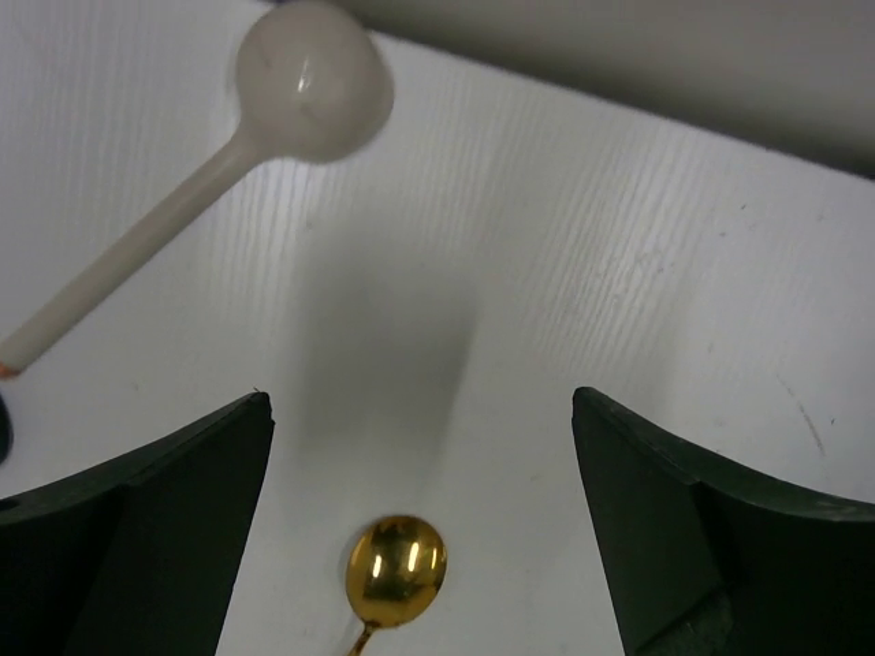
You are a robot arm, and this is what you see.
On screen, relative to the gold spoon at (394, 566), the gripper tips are higher.
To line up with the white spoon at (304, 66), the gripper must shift left.
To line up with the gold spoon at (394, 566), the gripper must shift left.
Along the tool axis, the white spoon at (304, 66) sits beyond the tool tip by 7.8 centimeters.
